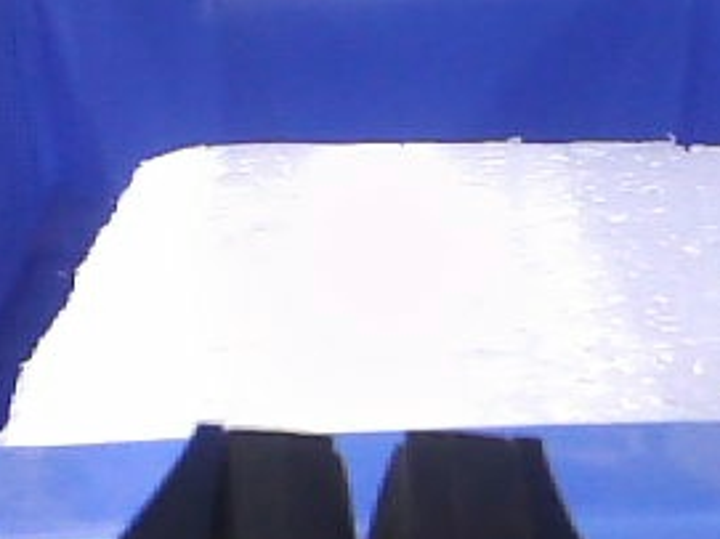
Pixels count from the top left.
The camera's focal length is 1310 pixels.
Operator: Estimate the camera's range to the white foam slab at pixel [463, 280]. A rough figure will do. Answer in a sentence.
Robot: That's 418 millimetres.
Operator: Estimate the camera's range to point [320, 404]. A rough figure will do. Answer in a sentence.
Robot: That's 354 millimetres.
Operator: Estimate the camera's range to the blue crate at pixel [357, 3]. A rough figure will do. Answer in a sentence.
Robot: That's 617 millimetres.
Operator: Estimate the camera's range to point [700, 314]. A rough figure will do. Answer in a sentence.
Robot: That's 393 millimetres.
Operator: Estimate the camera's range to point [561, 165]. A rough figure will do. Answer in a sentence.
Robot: That's 495 millimetres.
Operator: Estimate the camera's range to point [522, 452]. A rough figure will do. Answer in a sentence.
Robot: That's 109 millimetres.
